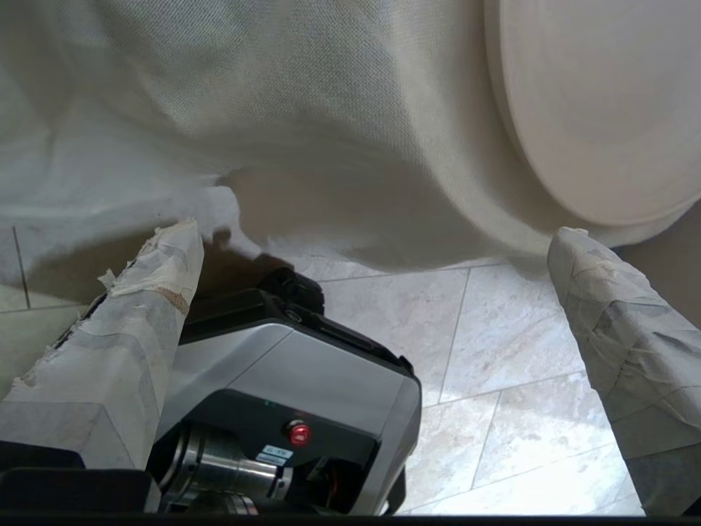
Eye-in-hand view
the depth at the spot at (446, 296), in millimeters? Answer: about 926 mm
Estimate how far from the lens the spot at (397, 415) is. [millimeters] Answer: about 619 mm
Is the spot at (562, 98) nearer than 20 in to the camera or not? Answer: yes
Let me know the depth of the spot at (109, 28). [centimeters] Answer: about 15.8 cm
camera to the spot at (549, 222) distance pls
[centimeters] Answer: about 21.5 cm
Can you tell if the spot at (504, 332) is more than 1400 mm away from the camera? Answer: no
